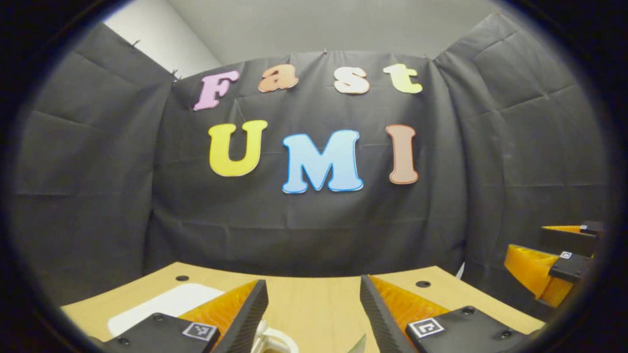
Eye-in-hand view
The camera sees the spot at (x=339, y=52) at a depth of 124.1 cm.
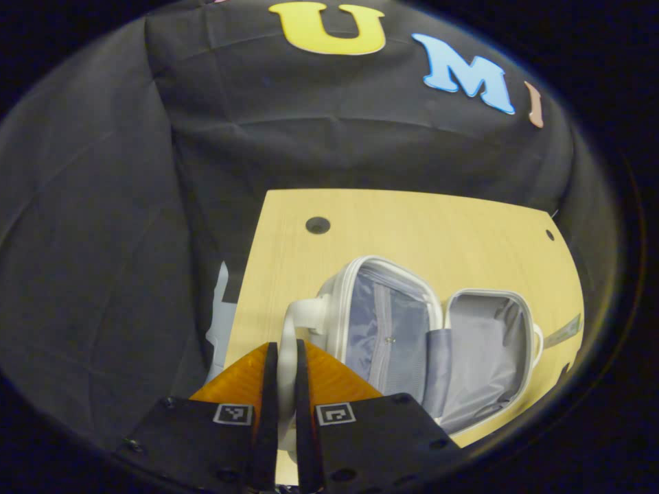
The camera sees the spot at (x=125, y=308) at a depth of 51.5 cm.
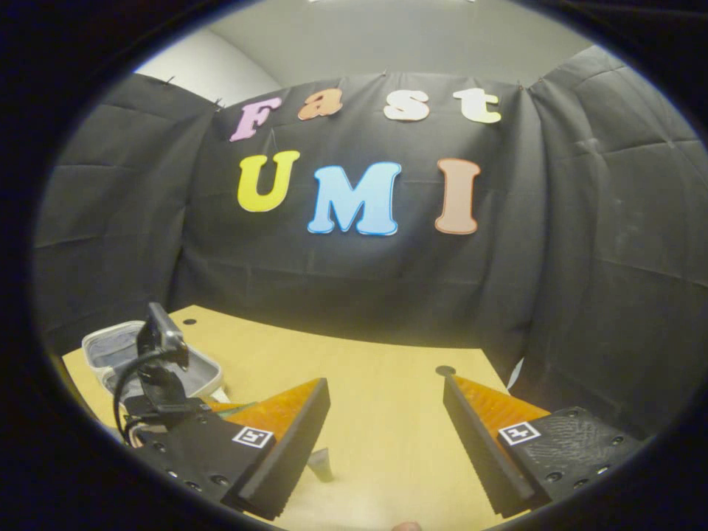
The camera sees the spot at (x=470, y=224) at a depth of 73.4 cm.
